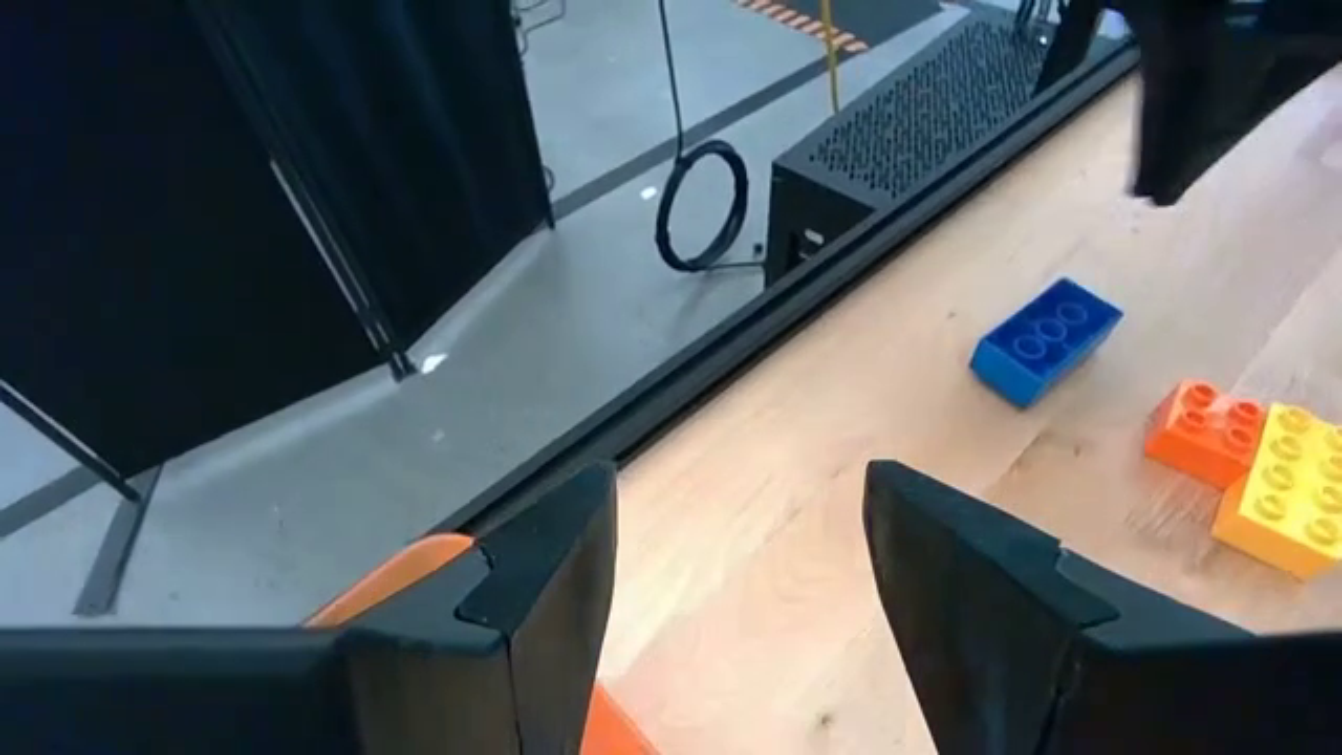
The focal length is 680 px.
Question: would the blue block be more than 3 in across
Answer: No.

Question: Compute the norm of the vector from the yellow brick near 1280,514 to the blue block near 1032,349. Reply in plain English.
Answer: roughly 4 in

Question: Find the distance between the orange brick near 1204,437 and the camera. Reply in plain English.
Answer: Estimated at 11 in.

